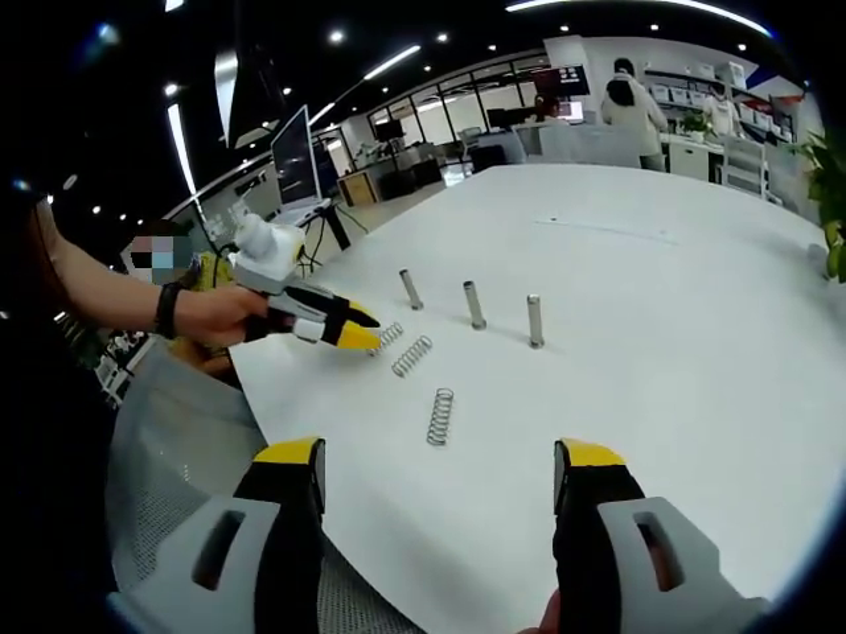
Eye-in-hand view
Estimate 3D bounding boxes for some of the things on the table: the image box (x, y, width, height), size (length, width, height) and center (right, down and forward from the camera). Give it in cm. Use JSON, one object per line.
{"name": "metal pin", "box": [527, 295, 18, 54], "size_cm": [1.3, 0.9, 5.7], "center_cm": [10.6, 0.7, 25.1]}

